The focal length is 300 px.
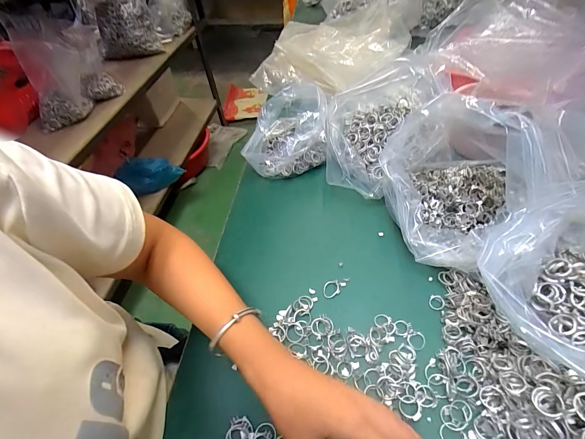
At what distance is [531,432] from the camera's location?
0.883ft

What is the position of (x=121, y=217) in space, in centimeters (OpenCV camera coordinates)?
(-15.0, -0.2, 26.1)

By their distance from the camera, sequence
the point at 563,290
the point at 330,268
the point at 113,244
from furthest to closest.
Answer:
the point at 330,268, the point at 563,290, the point at 113,244

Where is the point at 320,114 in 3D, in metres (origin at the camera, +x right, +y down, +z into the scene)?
(0.048, -0.174, 0.497)

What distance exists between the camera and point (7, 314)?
0.529 feet

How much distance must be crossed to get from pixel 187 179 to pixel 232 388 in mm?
1451

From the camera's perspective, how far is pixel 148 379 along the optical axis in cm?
29.1

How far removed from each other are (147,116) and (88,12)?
49.4 centimetres

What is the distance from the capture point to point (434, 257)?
36.5cm

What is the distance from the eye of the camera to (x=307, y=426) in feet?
0.720

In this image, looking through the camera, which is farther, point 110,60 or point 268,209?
point 110,60

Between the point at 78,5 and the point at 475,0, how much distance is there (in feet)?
5.432

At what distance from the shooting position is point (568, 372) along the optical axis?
26.4 centimetres

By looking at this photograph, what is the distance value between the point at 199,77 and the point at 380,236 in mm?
2303

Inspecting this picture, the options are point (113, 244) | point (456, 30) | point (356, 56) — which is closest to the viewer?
point (113, 244)

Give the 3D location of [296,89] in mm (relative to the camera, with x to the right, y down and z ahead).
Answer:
(6, -212, 487)

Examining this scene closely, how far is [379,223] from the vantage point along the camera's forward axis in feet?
1.496

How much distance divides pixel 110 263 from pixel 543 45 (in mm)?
721

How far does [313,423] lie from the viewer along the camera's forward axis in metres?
0.219

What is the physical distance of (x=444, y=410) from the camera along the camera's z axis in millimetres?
303

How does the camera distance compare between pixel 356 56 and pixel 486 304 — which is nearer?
pixel 486 304

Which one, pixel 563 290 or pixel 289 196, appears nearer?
pixel 563 290

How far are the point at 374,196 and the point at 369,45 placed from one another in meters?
0.514
